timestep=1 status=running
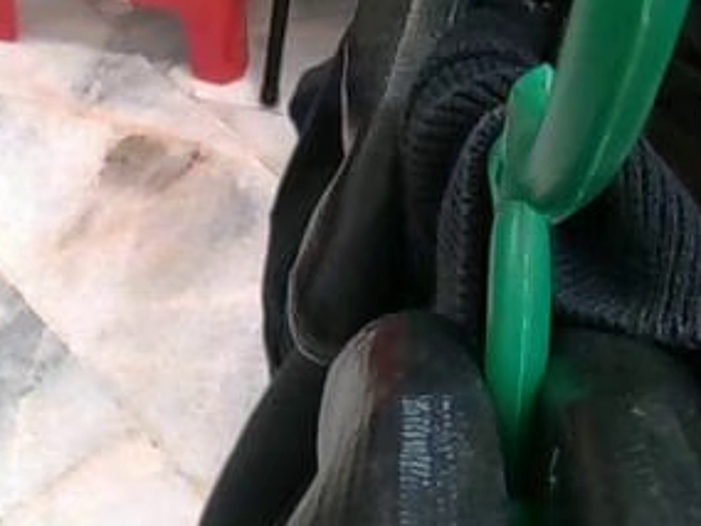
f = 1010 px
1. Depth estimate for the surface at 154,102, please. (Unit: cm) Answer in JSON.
{"result_cm": 129.2}
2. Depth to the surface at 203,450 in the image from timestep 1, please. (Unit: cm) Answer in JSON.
{"result_cm": 100.3}
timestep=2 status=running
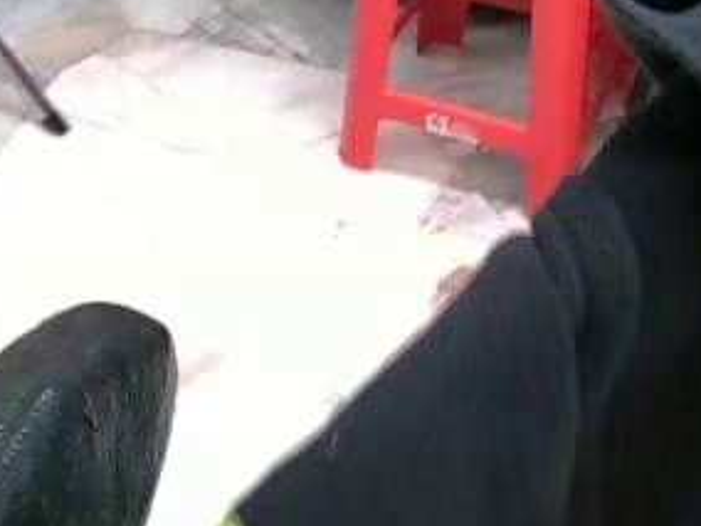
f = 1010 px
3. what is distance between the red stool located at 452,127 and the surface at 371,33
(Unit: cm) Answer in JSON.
{"result_cm": 16.0}
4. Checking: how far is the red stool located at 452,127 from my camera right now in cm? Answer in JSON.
{"result_cm": 130.9}
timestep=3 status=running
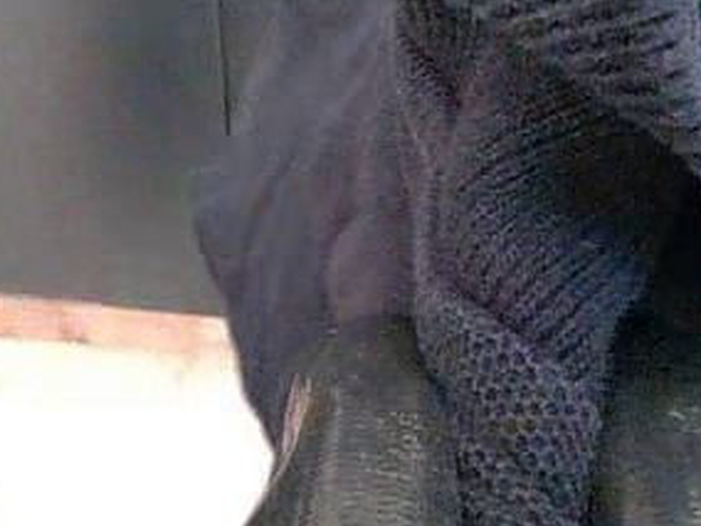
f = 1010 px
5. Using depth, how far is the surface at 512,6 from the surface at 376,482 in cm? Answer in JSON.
{"result_cm": 3.2}
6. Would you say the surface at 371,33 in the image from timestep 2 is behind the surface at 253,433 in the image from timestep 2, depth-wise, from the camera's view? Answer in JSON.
{"result": true}
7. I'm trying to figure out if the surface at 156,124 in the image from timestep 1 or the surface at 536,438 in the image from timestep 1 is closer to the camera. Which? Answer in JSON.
{"result": "surface at 536,438 in the image from timestep 1"}
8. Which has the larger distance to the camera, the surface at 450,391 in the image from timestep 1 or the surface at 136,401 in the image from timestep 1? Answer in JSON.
{"result": "surface at 136,401 in the image from timestep 1"}
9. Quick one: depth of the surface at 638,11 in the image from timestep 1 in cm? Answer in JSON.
{"result_cm": 6.3}
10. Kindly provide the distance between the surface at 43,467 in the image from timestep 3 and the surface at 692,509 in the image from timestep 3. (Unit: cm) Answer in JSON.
{"result_cm": 95.4}
